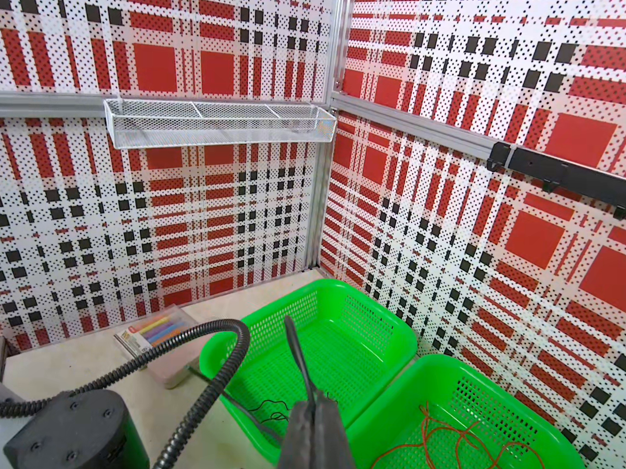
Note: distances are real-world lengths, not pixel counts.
Let me check the distance from the spot at pixel (47, 351) to the spot at pixel (336, 24). roughly 881 millimetres
Please tell me the depth of the spot at pixel (577, 257) as seen from the camera. roughly 476 millimetres
Where along the depth axis is the spot at pixel (145, 173), counting from the camera? roughly 673 millimetres
